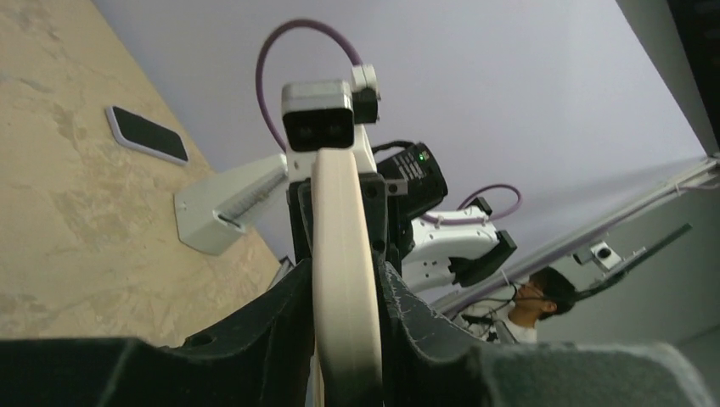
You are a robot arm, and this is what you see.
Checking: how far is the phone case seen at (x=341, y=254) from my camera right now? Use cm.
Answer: around 9.8cm
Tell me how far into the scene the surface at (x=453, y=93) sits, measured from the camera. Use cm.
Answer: around 76.6cm
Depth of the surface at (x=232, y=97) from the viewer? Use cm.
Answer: around 77.4cm
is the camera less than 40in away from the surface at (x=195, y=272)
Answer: yes
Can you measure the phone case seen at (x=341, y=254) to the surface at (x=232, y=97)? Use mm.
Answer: around 772mm
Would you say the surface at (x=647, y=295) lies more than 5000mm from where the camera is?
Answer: no
